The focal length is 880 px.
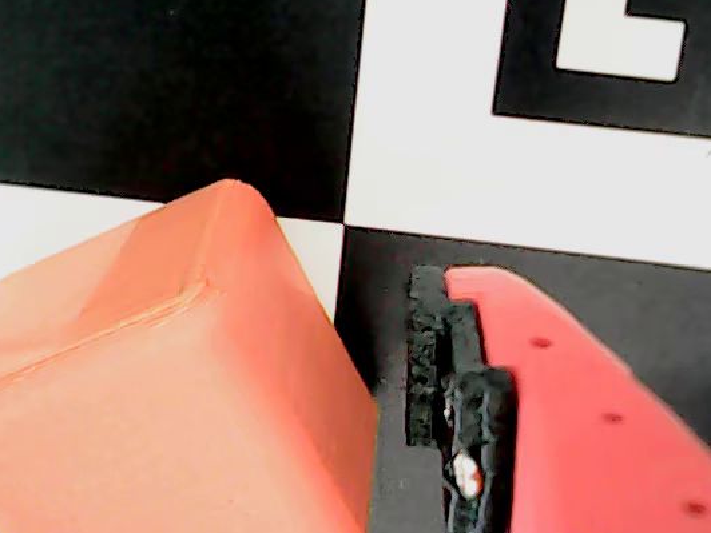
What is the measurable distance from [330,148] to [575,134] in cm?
3.9

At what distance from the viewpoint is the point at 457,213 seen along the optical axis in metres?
0.14

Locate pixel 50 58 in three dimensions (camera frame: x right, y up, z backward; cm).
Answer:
(-4.9, 3.3, -14.0)

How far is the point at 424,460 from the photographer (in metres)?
0.16

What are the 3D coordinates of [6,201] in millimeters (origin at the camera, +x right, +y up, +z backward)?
(-59, 11, -149)

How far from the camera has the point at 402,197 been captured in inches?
5.61

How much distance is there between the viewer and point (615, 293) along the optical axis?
0.15 m

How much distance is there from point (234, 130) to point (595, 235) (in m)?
0.06

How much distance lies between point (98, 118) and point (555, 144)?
0.241ft

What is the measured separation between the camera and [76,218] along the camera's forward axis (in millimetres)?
148

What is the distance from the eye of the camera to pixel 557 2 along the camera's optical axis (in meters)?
0.13

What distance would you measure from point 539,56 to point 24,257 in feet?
0.30

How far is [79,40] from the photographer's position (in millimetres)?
139

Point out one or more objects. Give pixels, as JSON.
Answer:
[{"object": "orange cube", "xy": [165, 421]}]

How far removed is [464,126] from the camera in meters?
0.14
